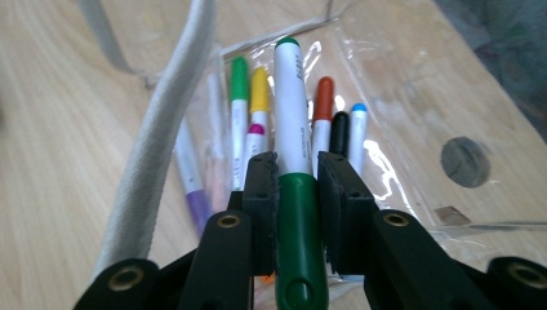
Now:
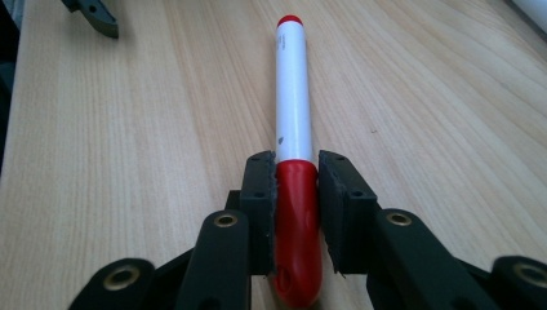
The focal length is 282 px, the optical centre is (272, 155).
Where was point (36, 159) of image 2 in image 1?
out of view
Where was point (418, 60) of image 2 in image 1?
[104, 199]
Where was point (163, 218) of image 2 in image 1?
out of view
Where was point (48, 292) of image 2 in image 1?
out of view
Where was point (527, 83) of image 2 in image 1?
[163, 210]
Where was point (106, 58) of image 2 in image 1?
out of view
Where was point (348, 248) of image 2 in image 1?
on the gripper
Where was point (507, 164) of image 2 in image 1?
hidden
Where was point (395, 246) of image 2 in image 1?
on the gripper
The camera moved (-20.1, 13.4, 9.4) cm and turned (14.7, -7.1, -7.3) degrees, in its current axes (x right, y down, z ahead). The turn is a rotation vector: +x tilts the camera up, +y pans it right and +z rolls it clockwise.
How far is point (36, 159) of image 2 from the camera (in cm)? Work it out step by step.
In image 1: out of view, so can't triangulate
Estimated depth ≈ 12.2 cm
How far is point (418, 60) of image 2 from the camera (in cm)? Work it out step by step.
In image 1: (104, 199)
Lens distortion: small
Without the rotation = (104, 199) rotated by (-14.7, 7.1, 7.3) degrees = (131, 252)
Shift in x = 131 − 418 = -287 px
Pixels from centre = 131 − 272 = -141 px
Depth = (focal length × move right − pixels from centre × move ahead) / shift = (282 × (-20.1) − (-141) × 9.4) / (-287) = (-5668.2 − (-1325.4)) / (-287) = -4342.8 / (-287) = 15.1 cm
